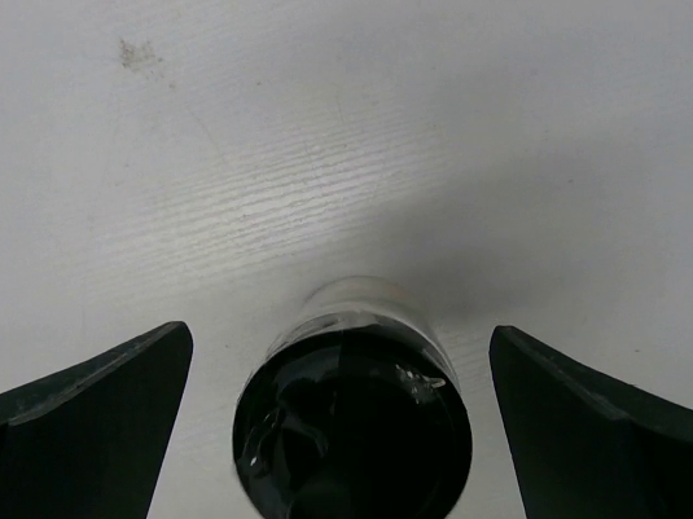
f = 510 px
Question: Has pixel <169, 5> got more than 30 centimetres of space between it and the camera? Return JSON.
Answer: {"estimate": false}

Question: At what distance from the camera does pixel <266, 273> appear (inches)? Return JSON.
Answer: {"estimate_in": 9.1}

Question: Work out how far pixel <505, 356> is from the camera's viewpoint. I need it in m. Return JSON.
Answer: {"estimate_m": 0.135}

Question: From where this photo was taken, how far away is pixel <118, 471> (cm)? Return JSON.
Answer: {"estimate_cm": 10.7}

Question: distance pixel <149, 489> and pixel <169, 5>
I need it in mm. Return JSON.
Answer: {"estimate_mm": 195}

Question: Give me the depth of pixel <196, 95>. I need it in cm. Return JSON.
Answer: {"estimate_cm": 22.5}

